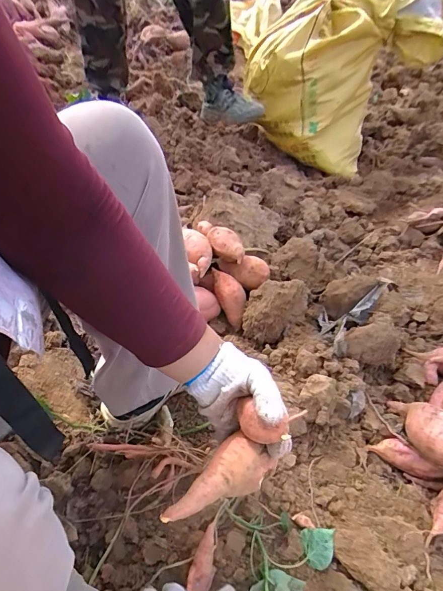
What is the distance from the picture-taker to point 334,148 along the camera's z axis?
4.187 ft

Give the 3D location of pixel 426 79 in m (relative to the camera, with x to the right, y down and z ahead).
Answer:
(0.810, -0.845, 1.748)

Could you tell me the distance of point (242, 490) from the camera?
0.38 meters

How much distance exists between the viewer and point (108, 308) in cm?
38.0

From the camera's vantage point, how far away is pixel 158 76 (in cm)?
165.3

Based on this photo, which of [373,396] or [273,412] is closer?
[273,412]

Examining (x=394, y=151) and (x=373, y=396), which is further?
(x=394, y=151)

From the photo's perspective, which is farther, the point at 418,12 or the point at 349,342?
the point at 418,12

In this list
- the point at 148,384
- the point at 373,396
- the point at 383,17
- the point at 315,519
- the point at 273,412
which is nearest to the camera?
the point at 273,412

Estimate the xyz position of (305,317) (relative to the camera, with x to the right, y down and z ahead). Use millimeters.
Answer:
(172, 51, 818)

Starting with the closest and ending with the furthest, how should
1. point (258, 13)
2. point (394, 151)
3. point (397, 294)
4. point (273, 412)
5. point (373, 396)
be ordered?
1. point (273, 412)
2. point (373, 396)
3. point (397, 294)
4. point (394, 151)
5. point (258, 13)

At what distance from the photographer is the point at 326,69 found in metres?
1.16

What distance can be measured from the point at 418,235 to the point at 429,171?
1.111ft

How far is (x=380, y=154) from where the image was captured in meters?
1.34

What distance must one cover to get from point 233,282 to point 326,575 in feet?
1.70

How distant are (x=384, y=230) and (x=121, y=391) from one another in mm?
842

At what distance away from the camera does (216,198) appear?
2.916 feet

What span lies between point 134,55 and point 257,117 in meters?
0.96

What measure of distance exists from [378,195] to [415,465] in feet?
2.69

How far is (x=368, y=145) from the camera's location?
1398mm

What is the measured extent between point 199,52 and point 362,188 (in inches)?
24.64

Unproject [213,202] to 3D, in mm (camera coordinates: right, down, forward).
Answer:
(-23, -202, 893)

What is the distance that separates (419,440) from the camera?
592mm
